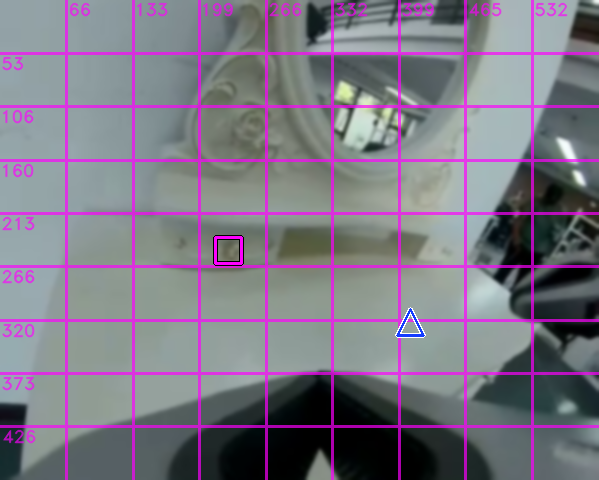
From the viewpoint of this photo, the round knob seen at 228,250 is thirty-six centimetres away.
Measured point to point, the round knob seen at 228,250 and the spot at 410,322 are thirty-one centimetres apart.
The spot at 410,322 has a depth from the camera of forty-one centimetres.
